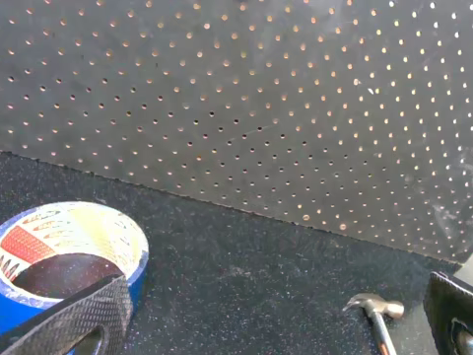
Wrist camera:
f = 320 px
If you push the blue tape roll sideways from its right side, as seen from the camera, does it move away from the gripper or toward the gripper?

Away from the gripper

If a spotlight crossed the photo starting at the left edge, would it light the blue tape roll before or after lighting the centre?

Before

